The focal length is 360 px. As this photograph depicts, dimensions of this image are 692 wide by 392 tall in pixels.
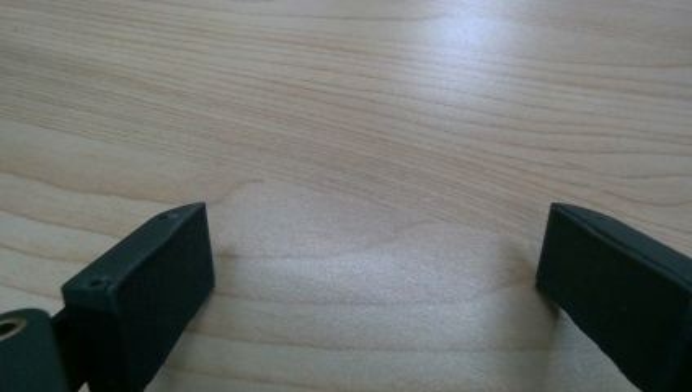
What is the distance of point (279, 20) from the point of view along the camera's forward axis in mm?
151

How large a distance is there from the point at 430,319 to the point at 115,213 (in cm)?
10.1

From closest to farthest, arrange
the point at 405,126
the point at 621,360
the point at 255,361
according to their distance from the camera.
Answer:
1. the point at 621,360
2. the point at 255,361
3. the point at 405,126

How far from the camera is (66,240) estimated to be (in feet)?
0.35

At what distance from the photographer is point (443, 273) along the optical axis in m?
0.10

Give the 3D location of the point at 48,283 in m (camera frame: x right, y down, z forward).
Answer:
(-0.085, 0.025, 0.101)

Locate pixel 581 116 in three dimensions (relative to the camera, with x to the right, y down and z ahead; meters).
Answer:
(0.085, -0.028, 0.127)

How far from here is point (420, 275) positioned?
10.2cm

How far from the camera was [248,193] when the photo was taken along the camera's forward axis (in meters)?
0.11

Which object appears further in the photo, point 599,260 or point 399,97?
point 399,97

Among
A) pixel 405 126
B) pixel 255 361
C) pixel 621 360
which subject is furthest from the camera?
pixel 405 126

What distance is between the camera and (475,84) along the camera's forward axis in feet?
0.44

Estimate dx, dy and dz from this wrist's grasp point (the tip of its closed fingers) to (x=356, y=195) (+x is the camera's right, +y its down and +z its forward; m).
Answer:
(-0.005, -0.007, 0.001)

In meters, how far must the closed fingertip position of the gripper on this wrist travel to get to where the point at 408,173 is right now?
0.02

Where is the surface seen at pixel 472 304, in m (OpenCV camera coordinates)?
(0.035, 0.030, 0.098)

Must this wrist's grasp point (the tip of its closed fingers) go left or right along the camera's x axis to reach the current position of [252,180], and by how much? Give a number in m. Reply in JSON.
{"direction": "left", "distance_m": 0.039}

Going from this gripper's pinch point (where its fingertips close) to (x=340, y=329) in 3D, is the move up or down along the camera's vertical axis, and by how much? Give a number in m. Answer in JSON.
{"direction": "down", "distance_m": 0.029}

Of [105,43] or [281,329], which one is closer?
[281,329]

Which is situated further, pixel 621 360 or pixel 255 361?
pixel 255 361

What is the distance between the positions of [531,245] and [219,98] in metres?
0.12

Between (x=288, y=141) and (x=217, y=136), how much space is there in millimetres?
25

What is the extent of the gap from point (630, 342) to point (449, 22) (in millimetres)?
134

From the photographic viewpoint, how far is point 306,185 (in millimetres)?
115

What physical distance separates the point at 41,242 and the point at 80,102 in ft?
0.18

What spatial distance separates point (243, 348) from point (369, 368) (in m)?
0.03

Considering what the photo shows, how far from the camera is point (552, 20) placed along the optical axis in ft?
0.49

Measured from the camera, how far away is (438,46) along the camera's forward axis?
0.14 m
